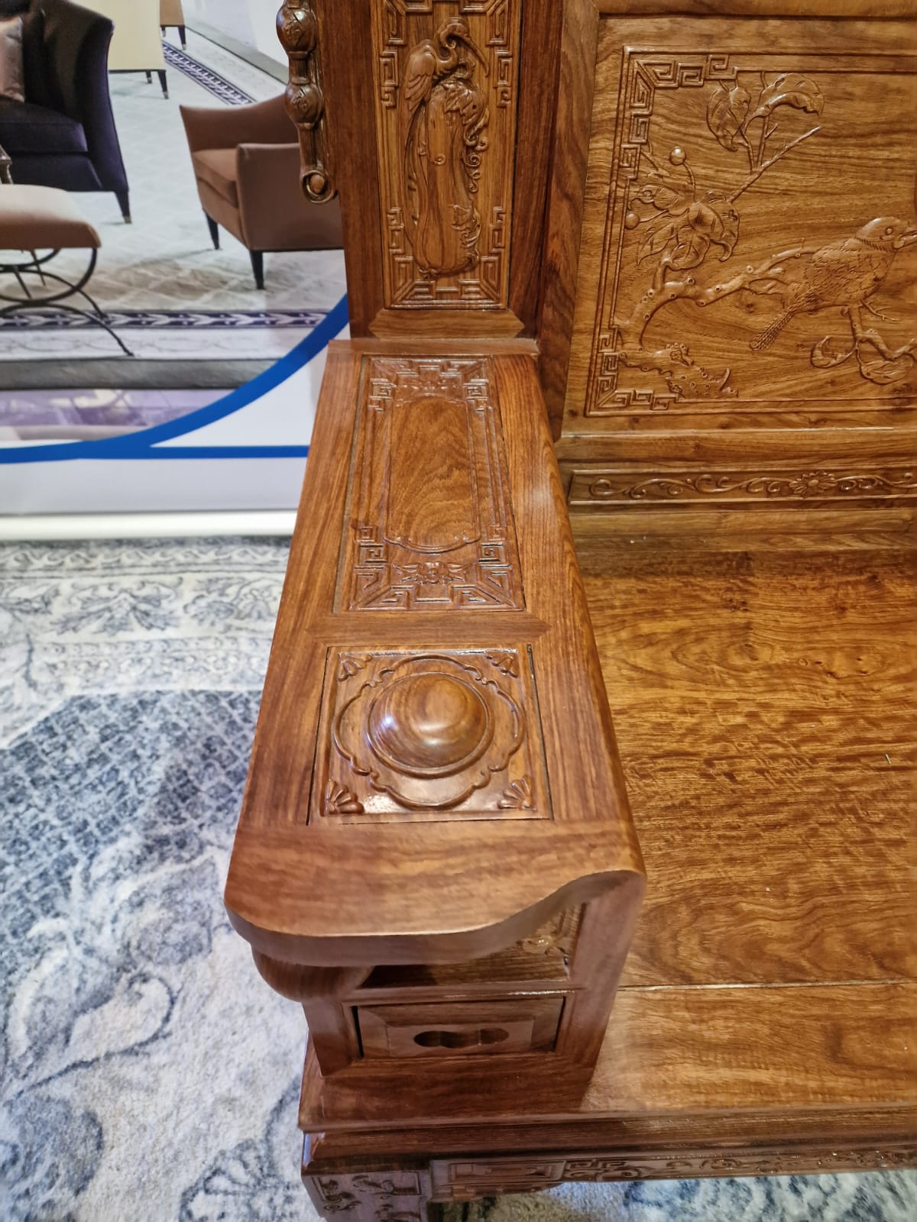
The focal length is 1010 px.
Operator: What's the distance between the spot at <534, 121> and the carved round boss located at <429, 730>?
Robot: 584 mm
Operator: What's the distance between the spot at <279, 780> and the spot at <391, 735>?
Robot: 78 mm
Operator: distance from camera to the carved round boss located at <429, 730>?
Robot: 662 mm
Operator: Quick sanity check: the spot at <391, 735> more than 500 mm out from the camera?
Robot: yes
